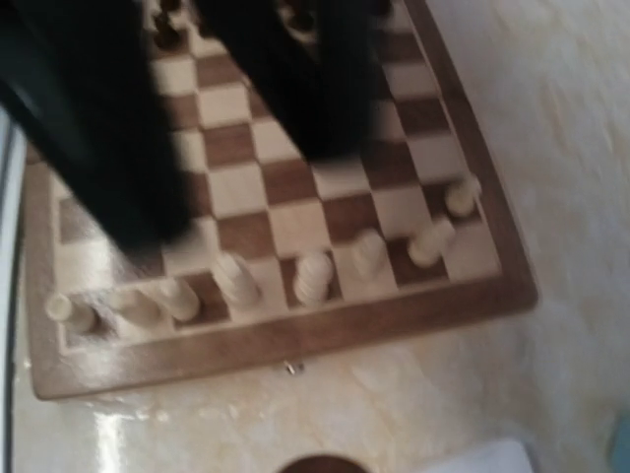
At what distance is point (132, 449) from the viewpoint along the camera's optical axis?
10.21 inches

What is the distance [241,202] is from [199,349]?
0.09 meters

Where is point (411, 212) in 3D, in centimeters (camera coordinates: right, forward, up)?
(5.9, 28.8, 1.4)

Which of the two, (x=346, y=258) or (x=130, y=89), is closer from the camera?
(x=130, y=89)

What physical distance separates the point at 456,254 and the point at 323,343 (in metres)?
0.09

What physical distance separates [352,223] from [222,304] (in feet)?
0.28

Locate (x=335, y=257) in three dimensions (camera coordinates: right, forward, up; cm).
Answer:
(1.4, 27.7, -1.1)

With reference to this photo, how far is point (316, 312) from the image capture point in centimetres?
26.6

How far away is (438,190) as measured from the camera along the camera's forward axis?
0.29 meters

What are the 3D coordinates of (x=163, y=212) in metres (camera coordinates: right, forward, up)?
(-0.019, 0.063, 0.003)

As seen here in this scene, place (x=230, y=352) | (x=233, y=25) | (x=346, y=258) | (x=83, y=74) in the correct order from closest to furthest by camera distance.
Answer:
(x=83, y=74) → (x=233, y=25) → (x=230, y=352) → (x=346, y=258)

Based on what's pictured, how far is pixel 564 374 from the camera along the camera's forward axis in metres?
0.28

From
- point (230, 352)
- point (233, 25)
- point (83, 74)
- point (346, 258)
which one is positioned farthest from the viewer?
point (346, 258)

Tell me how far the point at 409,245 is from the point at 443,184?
4.6cm

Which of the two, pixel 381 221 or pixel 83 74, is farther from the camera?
pixel 381 221

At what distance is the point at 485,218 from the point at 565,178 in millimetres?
92

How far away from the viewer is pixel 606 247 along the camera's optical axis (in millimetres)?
315

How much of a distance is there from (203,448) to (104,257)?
12.0 centimetres

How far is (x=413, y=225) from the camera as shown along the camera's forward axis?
0.938ft

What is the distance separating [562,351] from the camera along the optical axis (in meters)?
0.29

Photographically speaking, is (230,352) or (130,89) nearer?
(130,89)

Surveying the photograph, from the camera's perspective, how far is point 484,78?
35.7 cm

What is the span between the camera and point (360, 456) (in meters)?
0.27
